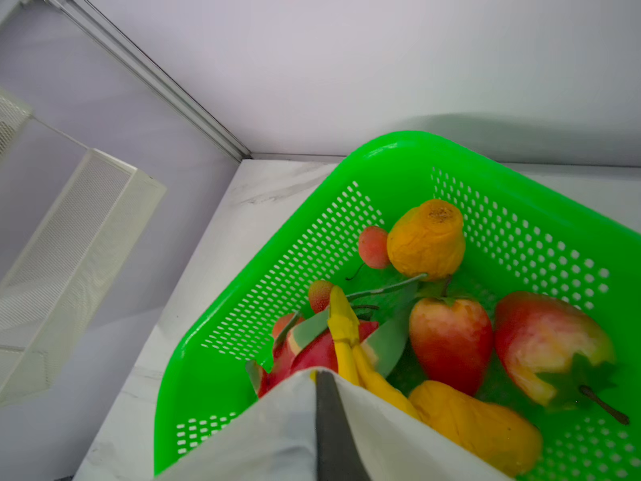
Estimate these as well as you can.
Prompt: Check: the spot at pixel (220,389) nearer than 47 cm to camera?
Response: yes

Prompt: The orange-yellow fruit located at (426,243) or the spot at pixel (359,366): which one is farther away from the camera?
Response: the orange-yellow fruit located at (426,243)

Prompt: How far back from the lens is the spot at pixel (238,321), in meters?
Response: 0.308 m

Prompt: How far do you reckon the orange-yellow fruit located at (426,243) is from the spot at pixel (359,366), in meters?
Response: 0.107 m

